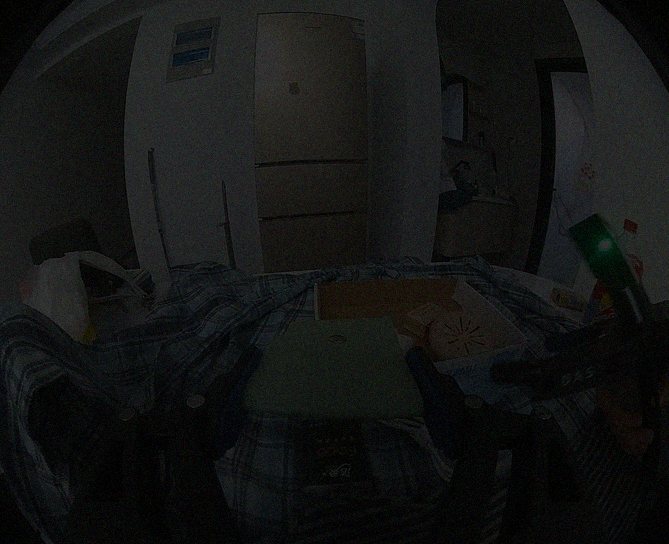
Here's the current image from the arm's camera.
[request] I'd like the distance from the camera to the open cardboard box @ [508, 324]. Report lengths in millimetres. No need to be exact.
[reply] Roughly 273 millimetres.
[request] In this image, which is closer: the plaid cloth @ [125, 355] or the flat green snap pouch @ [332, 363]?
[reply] The flat green snap pouch is closest.
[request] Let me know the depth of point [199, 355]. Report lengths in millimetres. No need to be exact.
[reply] 253 millimetres, roughly.
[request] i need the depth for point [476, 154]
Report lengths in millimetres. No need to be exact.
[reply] Approximately 1760 millimetres.
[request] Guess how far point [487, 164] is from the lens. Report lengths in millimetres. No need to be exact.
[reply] Depth: 1819 millimetres.
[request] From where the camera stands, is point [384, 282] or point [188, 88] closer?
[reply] Point [384, 282] is the nearer one.
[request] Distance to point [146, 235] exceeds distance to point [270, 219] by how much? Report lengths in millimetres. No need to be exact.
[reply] Close to 259 millimetres.
